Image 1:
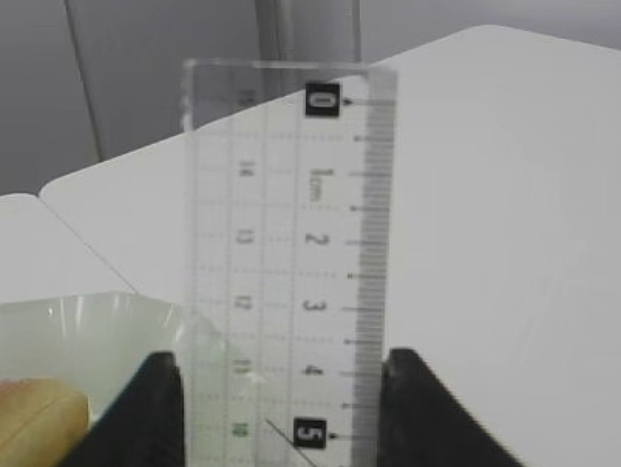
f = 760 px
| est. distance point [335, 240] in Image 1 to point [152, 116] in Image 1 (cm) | 114.5 |
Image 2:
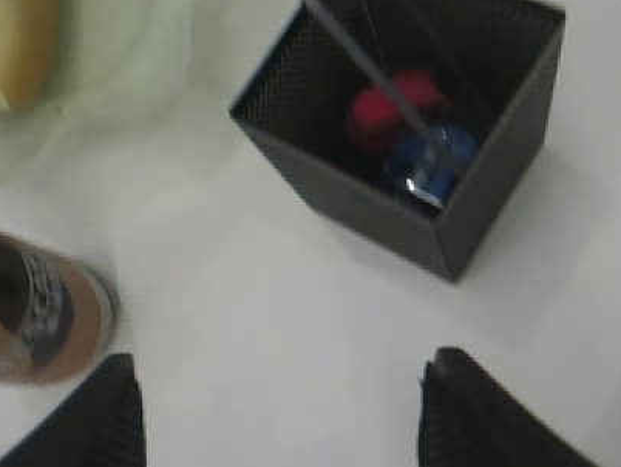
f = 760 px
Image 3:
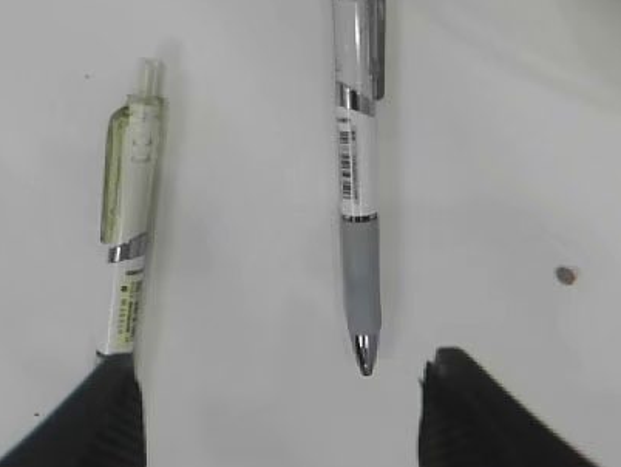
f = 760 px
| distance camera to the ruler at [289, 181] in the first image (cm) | 11.3 |
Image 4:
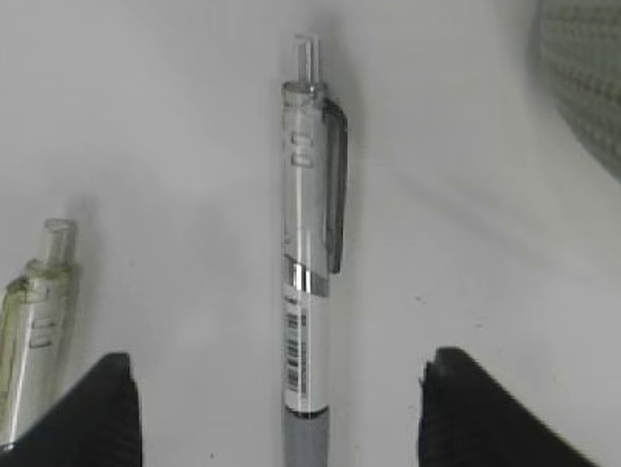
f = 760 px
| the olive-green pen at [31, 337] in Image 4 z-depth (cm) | 18.3 |
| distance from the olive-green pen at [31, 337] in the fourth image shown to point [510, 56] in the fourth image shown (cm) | 13.5 |
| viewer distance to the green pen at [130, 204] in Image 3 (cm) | 23.0 |
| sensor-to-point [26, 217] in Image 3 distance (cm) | 23.9 |
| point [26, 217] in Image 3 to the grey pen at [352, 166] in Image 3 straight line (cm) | 10.5 |
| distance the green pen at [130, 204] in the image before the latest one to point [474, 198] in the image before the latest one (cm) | 10.8 |
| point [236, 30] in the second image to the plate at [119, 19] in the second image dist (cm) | 6.4 |
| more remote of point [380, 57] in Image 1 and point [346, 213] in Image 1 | point [380, 57] in Image 1 |
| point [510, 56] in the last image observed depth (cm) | 18.6 |
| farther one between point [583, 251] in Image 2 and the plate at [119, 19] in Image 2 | plate at [119, 19] in Image 2 |
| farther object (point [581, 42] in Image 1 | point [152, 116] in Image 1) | point [152, 116] in Image 1 |
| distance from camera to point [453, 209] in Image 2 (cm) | 20.8 |
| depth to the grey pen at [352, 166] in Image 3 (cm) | 22.9 |
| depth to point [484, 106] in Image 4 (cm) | 18.9 |
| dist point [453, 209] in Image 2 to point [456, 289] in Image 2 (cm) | 9.8 |
